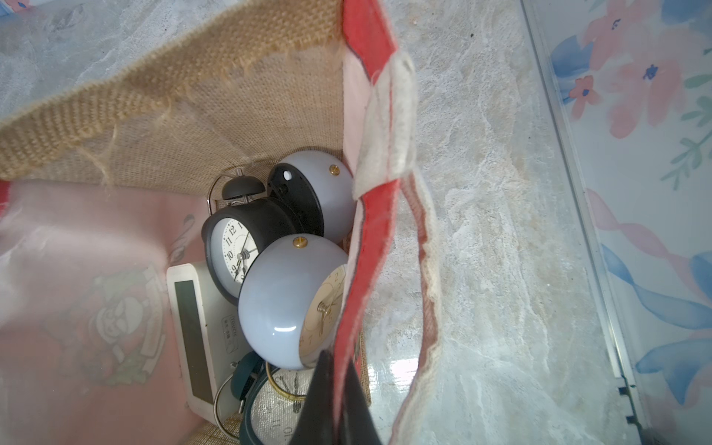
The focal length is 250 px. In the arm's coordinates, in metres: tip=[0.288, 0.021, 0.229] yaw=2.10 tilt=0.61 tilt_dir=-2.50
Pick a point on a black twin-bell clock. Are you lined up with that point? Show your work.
Black twin-bell clock: pixel (238, 234)
Going straight down, the gripper lands at: (359, 292)
Offset right in the picture ~ -0.098 m
Offset up in the picture ~ 0.056 m
Picture right, in the arm's axes = (cos(yaw), sin(yaw)) = (cos(2.10), sin(2.10)) = (-0.505, 0.863)
Picture up, in the arm's axes = (-sin(yaw), cos(yaw)) = (-0.863, -0.505)
Move = offset right * picture right + offset up * picture up = -0.098 * (-0.505, 0.863) + 0.056 * (-0.863, -0.505) = (0.001, -0.113) m
Goal = tip + move = (0.288, 0.021) + (0.001, -0.113) = (0.289, -0.092) m
Distance to move = sqrt(0.001**2 + (-0.113)**2) = 0.113 m
Lined up (within 0.02 m)? 0.113 >= 0.02, so no
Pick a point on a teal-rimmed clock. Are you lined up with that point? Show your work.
Teal-rimmed clock: pixel (277, 408)
Going straight down, the gripper lands at: (359, 292)
Offset right in the picture ~ -0.066 m
Offset up in the picture ~ -0.079 m
Picture right, in the arm's axes = (cos(yaw), sin(yaw)) = (cos(2.10), sin(2.10)) = (-0.505, 0.863)
Picture up, in the arm's axes = (-sin(yaw), cos(yaw)) = (-0.863, -0.505)
Move = offset right * picture right + offset up * picture up = -0.066 * (-0.505, 0.863) + (-0.079) * (-0.863, -0.505) = (0.102, -0.017) m
Goal = tip + move = (0.288, 0.021) + (0.102, -0.017) = (0.390, 0.004) m
Distance to move = sqrt(0.102**2 + (-0.017)**2) = 0.103 m
Lined up (within 0.02 m)? 0.103 >= 0.02, so no
